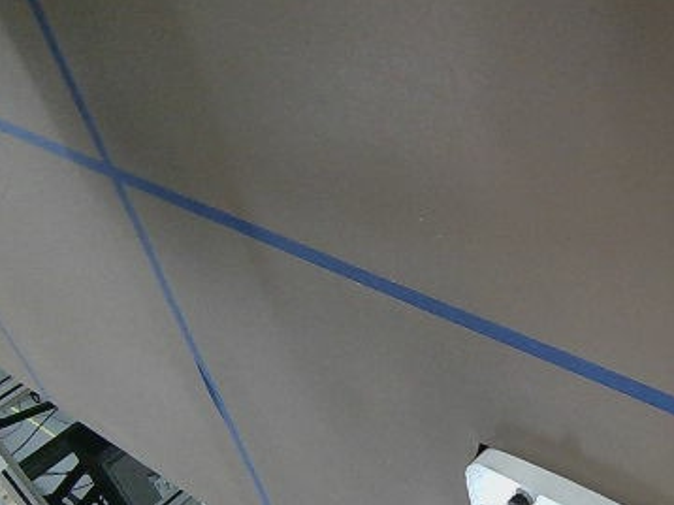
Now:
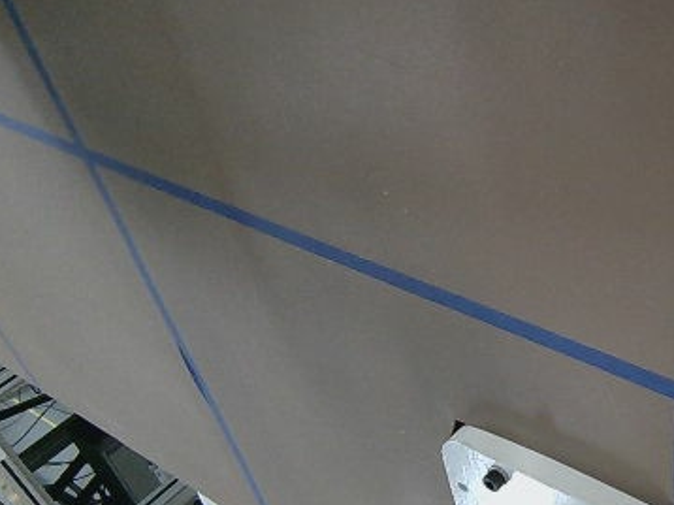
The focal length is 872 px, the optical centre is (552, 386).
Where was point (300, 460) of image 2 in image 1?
[316, 478]
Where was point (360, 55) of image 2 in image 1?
[401, 85]
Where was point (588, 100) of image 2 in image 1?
[632, 136]
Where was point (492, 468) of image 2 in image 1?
[517, 492]
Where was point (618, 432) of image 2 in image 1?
[646, 459]
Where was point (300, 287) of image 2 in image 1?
[326, 308]
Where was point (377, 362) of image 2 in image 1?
[401, 384]
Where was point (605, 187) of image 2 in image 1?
[645, 220]
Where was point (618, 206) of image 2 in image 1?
[658, 239]
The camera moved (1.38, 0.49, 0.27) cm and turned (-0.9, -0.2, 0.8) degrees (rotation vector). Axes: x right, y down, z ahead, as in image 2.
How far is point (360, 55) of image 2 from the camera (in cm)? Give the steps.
Same point in image 1: (401, 85)
Lens distortion: small
Corrected for the turn = (401, 85) rotated by (0.9, 0.2, -0.8) degrees = (399, 72)
Parallax in x = 399 - 360 = 39 px
Pixels from centre = 399 - 552 = -153 px
Depth = (focal length * move right - pixels from centre * move ahead) / parallax = (872 * 1.38 - (-153) * 0.27) / 39 = (1203.36 - (-41.31)) / 39 = 1244.67 / 39 = 31.9 cm
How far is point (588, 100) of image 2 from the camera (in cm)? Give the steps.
Same point in image 1: (632, 136)
Lens distortion: small
Corrected for the turn = (632, 136) rotated by (0.9, 0.2, -0.8) degrees = (632, 120)
Parallax in x = 632 - 588 = 44 px
Pixels from centre = 632 - 552 = 80 px
Depth = (focal length * move right - pixels from centre * move ahead) / parallax = (872 * 1.38 - 80 * 0.27) / 44 = (1203.36 - 21.6) / 44 = 1181.76 / 44 = 26.9 cm
